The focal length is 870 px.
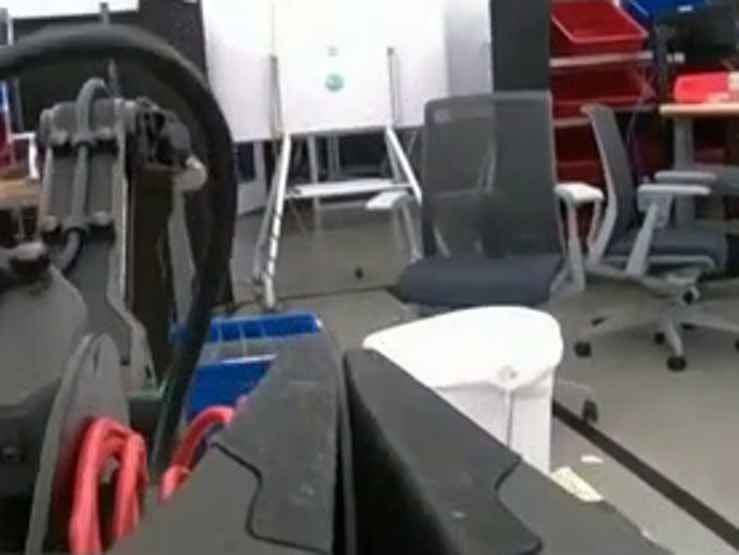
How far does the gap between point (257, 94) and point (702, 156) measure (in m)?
2.238

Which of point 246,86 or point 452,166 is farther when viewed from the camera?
point 246,86

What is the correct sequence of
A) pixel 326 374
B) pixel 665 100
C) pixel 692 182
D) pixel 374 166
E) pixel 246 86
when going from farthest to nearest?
pixel 374 166, pixel 246 86, pixel 665 100, pixel 692 182, pixel 326 374

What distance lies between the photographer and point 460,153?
3270 mm

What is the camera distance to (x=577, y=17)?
15.883 ft

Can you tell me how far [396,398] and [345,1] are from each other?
4.869 m

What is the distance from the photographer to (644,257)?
3675 millimetres

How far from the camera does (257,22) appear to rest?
4602 mm

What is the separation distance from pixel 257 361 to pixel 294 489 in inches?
79.04

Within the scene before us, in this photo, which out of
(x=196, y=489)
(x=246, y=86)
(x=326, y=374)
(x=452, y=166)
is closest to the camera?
(x=196, y=489)

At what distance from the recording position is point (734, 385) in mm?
3330

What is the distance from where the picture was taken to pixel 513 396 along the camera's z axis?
1.853 meters

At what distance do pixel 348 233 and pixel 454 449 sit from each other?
17.319 feet

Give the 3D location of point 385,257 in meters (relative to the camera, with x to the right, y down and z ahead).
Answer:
(0.073, -0.123, 5.103)

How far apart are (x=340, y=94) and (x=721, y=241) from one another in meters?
2.097

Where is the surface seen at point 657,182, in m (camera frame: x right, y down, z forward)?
(1.126, -0.383, 3.587)

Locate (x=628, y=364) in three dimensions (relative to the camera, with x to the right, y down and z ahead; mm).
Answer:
(1005, 337, 3600)

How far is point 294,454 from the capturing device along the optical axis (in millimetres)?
75

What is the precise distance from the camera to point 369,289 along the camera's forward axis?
468.7 cm

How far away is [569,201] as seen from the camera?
295.2cm

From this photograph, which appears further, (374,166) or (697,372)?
(374,166)

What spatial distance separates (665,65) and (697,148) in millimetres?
692

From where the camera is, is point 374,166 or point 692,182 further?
point 374,166
